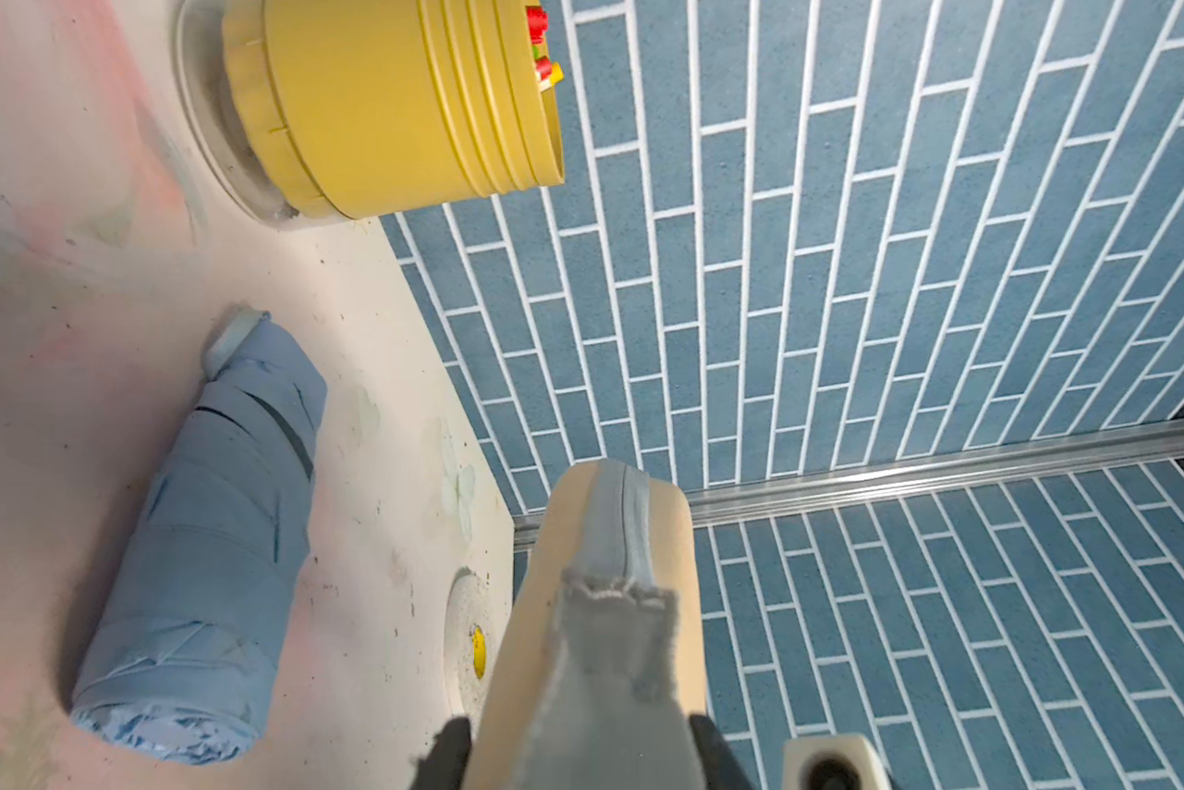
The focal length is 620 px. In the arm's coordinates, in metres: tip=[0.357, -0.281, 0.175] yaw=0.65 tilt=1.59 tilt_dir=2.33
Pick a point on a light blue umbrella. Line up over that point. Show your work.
Light blue umbrella: at (208, 547)
Spot straight below the gripper: left of the image
Error right in the image ≈ 0.020 m
Error up in the image ≈ 0.095 m
Image right, in the arm's axes = (cos(yaw), sin(yaw)) = (cos(0.65), sin(0.65)) = (0.796, 0.605)
Image up, in the arm's axes = (-sin(yaw), cos(yaw)) = (-0.605, 0.796)
Move = error right × image right + error up × image up = 0.020 × (0.796, 0.605) + 0.095 × (-0.605, 0.796) = (-0.042, 0.088) m
Target = tip + move = (0.357, -0.281) + (-0.042, 0.088) = (0.315, -0.193) m
Length of the move = √((-0.042)² + 0.088²) = 0.098 m
Lined up before moving (within 0.02 m)? 0.098 ≥ 0.02, so no
